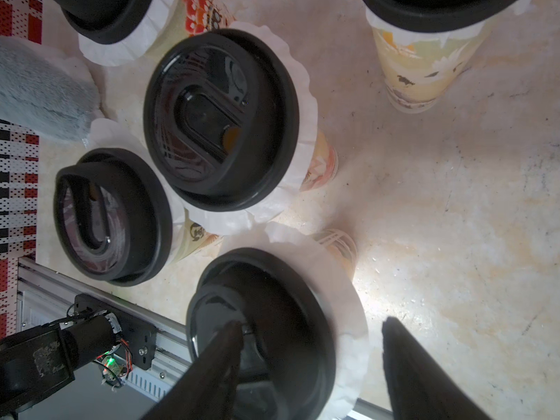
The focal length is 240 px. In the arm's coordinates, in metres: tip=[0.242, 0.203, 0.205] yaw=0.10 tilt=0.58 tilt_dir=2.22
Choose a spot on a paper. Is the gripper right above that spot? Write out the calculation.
Paper: pixel (353, 327)
Going straight down, the gripper lands at: (323, 320)
Offset right in the picture ≈ 0.014 m
Offset up in the picture ≈ -0.005 m
Picture right, in the arm's axes = (cos(yaw), sin(yaw)) = (cos(0.10), sin(0.10)) = (0.995, 0.100)
Picture up, in the arm's axes = (-sin(yaw), cos(yaw)) = (-0.100, 0.995)
Move = offset right · picture right + offset up · picture up = 0.014 · (0.995, 0.100) + (-0.005) · (-0.100, 0.995) = (0.014, -0.004) m
Target = tip + move = (0.242, 0.203) + (0.014, -0.004) = (0.256, 0.199) m
Distance to move = √(0.014² + (-0.004)²) = 0.015 m
Lined up (within 0.02 m)? 0.015 < 0.02, so yes
